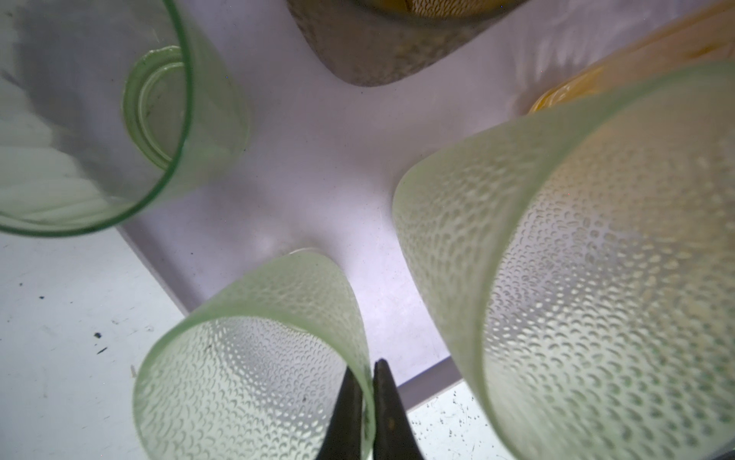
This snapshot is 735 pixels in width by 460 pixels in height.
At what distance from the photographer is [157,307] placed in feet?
0.491

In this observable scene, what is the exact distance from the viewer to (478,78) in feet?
0.467

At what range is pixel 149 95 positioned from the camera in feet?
0.407

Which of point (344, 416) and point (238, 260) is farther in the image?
point (238, 260)

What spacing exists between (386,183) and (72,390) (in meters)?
0.218

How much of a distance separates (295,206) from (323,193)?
17 millimetres

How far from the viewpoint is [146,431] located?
0.254 feet

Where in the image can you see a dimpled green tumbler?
(246, 358)

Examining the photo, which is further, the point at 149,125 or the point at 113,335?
the point at 113,335

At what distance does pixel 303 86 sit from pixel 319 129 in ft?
0.067

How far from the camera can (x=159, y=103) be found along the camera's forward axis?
0.125m

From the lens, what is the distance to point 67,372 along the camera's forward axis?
151mm

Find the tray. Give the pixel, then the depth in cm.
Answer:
[318,159], 14.1 cm

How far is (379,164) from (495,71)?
7.9 cm

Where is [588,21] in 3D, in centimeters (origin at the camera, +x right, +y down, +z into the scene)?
(12.4, -10.5, 14.3)

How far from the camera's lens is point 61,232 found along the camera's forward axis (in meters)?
0.065

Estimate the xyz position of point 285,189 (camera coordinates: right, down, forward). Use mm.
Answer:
(-44, -18, 142)

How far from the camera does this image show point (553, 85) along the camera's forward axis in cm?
14.9

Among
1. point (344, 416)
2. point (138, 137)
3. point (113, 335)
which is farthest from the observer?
point (113, 335)
